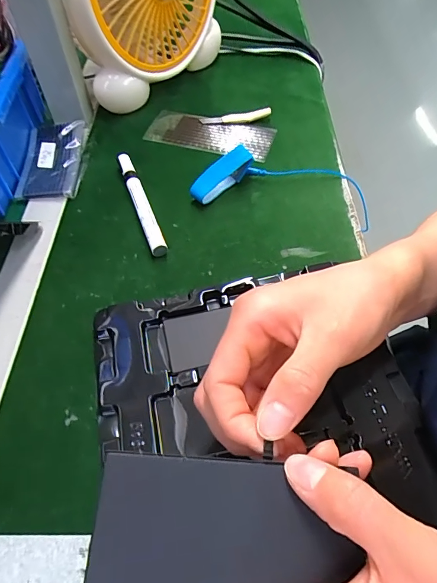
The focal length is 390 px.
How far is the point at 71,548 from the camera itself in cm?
24.1

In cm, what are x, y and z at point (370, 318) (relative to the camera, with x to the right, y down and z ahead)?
(7.5, 1.3, 19.4)

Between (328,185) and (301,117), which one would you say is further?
(301,117)

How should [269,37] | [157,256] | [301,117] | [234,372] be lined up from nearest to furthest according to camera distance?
[234,372]
[157,256]
[301,117]
[269,37]

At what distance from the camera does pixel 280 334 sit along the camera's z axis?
0.197 metres

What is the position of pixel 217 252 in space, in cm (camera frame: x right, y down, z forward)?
(-0.1, -3.7, 37.2)

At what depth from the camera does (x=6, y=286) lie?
355 millimetres

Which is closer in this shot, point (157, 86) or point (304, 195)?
point (304, 195)

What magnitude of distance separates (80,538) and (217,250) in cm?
24.6

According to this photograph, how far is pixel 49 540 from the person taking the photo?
0.800 feet

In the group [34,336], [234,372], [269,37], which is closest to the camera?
[234,372]

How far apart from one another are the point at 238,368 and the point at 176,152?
0.334 metres

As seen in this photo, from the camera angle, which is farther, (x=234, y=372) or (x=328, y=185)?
(x=328, y=185)

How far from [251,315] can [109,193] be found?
0.278 metres

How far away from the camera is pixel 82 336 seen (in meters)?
0.325

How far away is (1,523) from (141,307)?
0.171 m

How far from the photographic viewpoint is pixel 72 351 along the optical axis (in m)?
0.318

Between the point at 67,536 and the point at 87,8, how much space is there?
45.7 centimetres

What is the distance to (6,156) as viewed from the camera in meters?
0.400

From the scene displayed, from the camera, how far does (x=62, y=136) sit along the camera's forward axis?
1.467 ft

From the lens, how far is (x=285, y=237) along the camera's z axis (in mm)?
376

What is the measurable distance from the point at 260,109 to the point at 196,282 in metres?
0.255

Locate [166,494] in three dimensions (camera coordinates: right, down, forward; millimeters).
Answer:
(-21, 81, 158)
